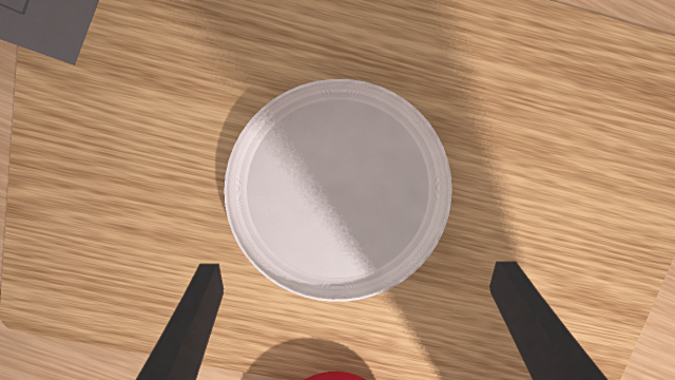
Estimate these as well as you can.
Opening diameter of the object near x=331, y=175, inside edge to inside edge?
19 cm
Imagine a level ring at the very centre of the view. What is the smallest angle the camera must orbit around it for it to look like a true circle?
12°
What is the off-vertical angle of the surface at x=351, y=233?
90°
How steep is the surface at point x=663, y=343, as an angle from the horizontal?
0°
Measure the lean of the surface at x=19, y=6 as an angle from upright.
37°
